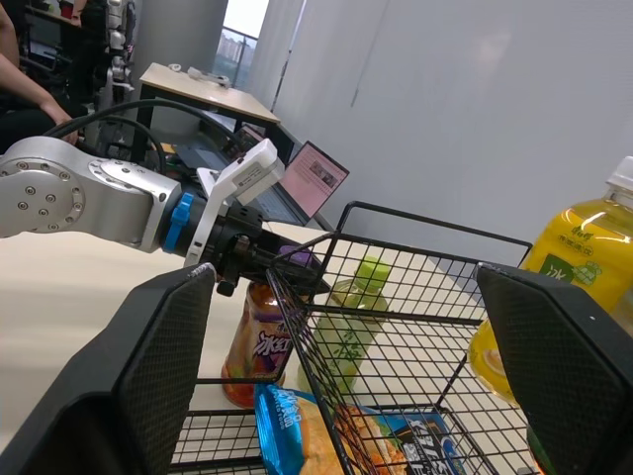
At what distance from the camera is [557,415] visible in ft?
0.229

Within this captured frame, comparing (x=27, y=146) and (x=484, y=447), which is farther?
(x=484, y=447)

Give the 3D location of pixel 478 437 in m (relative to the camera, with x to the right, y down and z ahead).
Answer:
(0.142, 0.176, 0.344)

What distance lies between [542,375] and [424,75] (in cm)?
106.6

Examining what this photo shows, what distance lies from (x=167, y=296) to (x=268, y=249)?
21.6cm

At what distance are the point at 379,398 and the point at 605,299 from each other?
0.240 metres

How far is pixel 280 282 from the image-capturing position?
21.3 centimetres

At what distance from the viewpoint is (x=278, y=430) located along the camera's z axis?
237 millimetres

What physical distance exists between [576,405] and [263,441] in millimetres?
209

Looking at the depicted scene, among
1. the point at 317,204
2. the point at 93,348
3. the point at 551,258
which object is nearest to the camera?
the point at 93,348

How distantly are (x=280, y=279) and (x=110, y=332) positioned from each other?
15.3 centimetres

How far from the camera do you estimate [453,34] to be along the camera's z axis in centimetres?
93.3

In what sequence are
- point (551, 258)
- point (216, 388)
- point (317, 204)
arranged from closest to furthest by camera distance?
point (551, 258) < point (216, 388) < point (317, 204)

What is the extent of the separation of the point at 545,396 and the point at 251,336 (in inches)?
9.58

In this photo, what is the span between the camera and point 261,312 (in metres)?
0.286

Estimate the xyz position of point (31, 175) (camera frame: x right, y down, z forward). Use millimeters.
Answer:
(-177, -40, 234)

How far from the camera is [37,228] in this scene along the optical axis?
25.1cm

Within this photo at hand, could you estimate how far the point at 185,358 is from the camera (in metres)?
0.079

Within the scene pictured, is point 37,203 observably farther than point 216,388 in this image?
No

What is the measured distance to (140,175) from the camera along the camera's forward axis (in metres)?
0.275

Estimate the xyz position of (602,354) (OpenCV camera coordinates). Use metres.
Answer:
(0.045, 0.018, 0.061)

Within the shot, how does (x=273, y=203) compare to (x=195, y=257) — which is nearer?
(x=195, y=257)

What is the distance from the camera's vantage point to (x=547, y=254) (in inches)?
7.96
